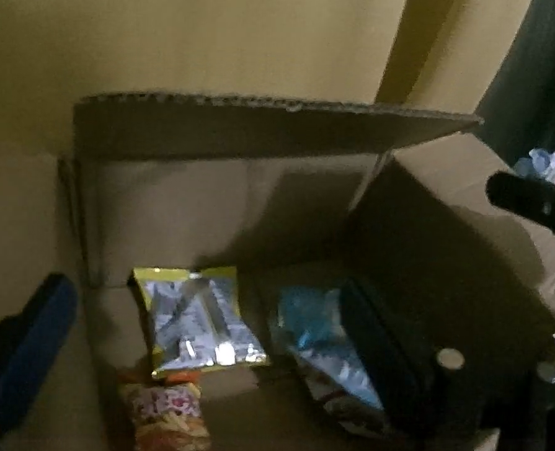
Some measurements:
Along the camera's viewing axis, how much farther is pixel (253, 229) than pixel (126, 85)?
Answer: 132 millimeters
